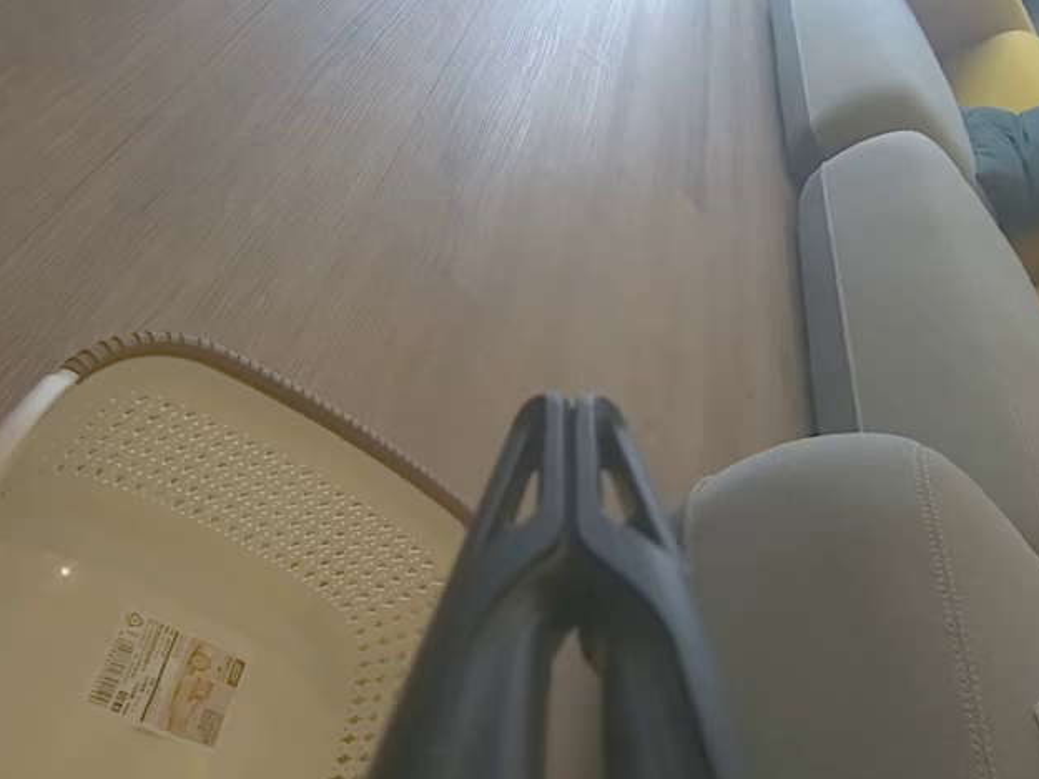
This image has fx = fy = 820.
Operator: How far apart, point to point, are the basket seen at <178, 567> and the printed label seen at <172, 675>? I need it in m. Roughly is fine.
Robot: 0.06
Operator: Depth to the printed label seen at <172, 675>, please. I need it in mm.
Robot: 466
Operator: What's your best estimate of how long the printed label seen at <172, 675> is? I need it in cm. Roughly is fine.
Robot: 7
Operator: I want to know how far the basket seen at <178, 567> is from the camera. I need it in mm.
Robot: 494
